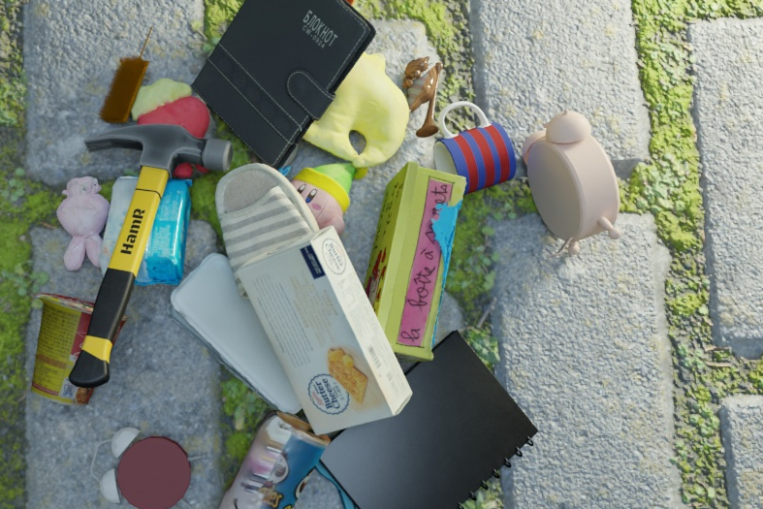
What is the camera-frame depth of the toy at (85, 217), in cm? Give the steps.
Edge pixels: (87, 176), (99, 268)
Physical size across the view ≈ 11.0 cm
Size in pixels = √((99 - 87)² + (268 - 176)²) = 93 px
Focal length ≈ 890 px
Depth = focal length · physical size / size in pixels = 890 · 11.0 / 93 = 105.3 cm
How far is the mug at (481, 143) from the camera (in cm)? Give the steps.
Edge pixels: (468, 101), (468, 194)
Physical size across the view ≈ 11.4 cm
Size in pixels = 194 - 101 = 93 px
Depth = focal length · physical size / size in pixels = 890 · 11.4 / 93 = 109.1 cm
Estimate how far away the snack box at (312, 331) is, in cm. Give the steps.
Edge pixels: (284, 249), (369, 423)
Physical size across the view ≈ 20.8 cm
Size in pixels = √((369 - 284)² + (423 - 249)²) = 194 px
Depth = focal length · physical size / size in pixels = 890 · 20.8 / 194 = 95.4 cm
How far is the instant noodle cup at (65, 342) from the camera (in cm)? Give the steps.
Edge pixels: (68, 296), (60, 403)
Physical size across the view ≈ 12.2 cm
Size in pixels = √((68 - 60)² + (403 - 296)²) = 107 px
Depth = focal length · physical size / size in pixels = 890 · 12.2 / 107 = 101.5 cm
